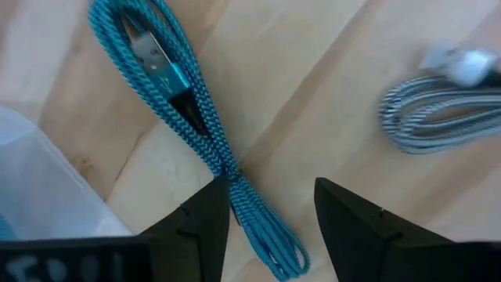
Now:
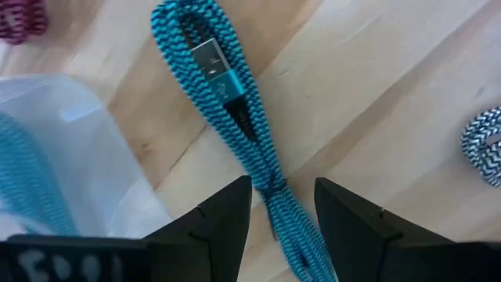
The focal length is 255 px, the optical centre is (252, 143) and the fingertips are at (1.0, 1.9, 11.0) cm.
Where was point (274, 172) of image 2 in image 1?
[228, 164]
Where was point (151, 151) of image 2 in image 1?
[91, 166]
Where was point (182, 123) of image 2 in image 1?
[119, 132]
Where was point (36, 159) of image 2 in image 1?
out of view
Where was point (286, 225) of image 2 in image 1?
[246, 214]
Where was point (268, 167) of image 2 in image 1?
[220, 159]
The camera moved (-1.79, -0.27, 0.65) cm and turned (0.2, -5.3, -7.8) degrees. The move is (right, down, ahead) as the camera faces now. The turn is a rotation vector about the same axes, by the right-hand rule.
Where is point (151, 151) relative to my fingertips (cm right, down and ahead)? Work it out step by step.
Match in image 1: (91, 166)
Lens distortion: small
Without the rotation = (91, 166) rotated by (-0.2, 5.3, 7.8) degrees = (121, 146)
Shift in x = 121 - 151 = -30 px
Pixels from centre = 121 - 252 = -131 px
Depth = (focal length * move right - pixels from centre * move ahead) / shift = (255 * (-1.79) - (-131) * 0.65) / (-30) = (-456.45 - (-85.15)) / (-30) = -371.3 / (-30) = 12.4 cm
Right of the camera = (x - centre x) * depth / focal length = (151 - 252) * 12.4 / 255 = -4.9 cm
Down from the camera = (y - centre y) * depth / focal length = (151 - 143) * 12.4 / 255 = 0.4 cm
Offset = (right, down, depth) - fingertips = (-4.9, 0.4, 12.4) - (1.0, 1.9, 11.0) = (-5.9, -1.5, 1.4) cm
Between the fingers? no
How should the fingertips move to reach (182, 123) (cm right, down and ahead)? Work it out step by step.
Match in image 1: (119, 132)
Lens distortion: small
Without the rotation = (119, 132) rotated by (-0.2, 5.3, 7.8) degrees = (150, 118)
Shift in x = 150 - 182 = -32 px
Pixels from centre = 150 - 252 = -102 px
Depth = (focal length * move right - pixels from centre * move ahead) / shift = (255 * (-1.79) - (-102) * 0.65) / (-32) = (-456.45 - (-66.3)) / (-32) = -390.15 / (-32) = 12.2 cm
Right of the camera = (x - centre x) * depth / focal length = (182 - 252) * 12.2 / 255 = -3.3 cm
Down from the camera = (y - centre y) * depth / focal length = (123 - 143) * 12.2 / 255 = -1.0 cm
Offset = (right, down, depth) - fingertips = (-3.3, -1.0, 12.2) - (1.0, 1.9, 11.0) = (-4.3, -2.9, 1.2) cm
Between the fingers? no
